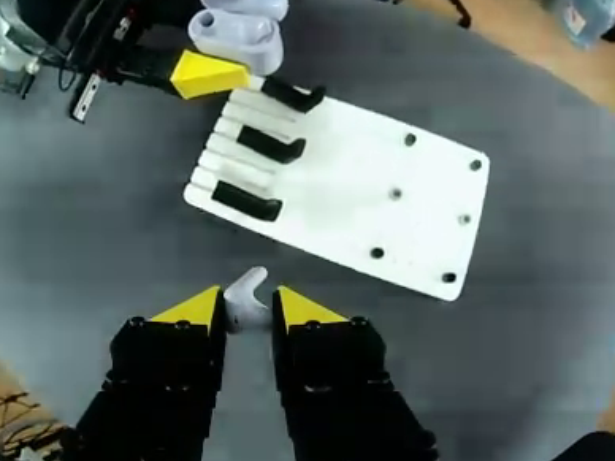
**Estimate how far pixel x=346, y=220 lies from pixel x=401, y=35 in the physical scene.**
Approximately 0.249 m.

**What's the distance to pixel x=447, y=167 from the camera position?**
Its depth is about 0.332 m.

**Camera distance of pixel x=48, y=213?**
Its depth is about 0.325 m.

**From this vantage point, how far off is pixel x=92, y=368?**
Close to 0.305 m.

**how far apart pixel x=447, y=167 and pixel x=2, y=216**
They're about 0.568 m apart.

